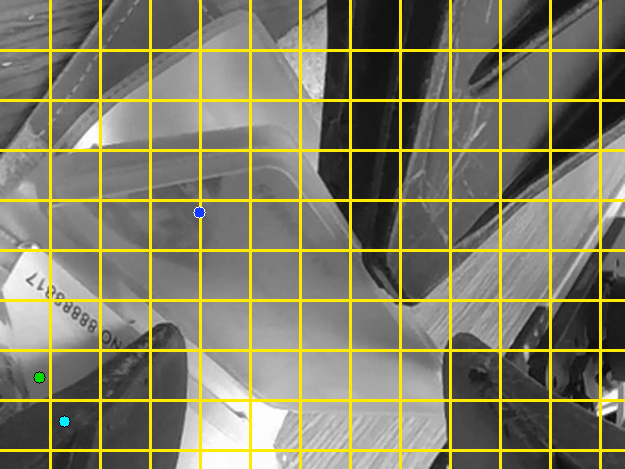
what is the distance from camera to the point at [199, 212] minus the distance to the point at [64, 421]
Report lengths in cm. Something like 2.6 centimetres.
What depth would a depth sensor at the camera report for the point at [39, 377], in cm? I'd estimate 12.4 centimetres.
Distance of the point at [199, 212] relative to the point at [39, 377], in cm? It comes to 4.0 centimetres.
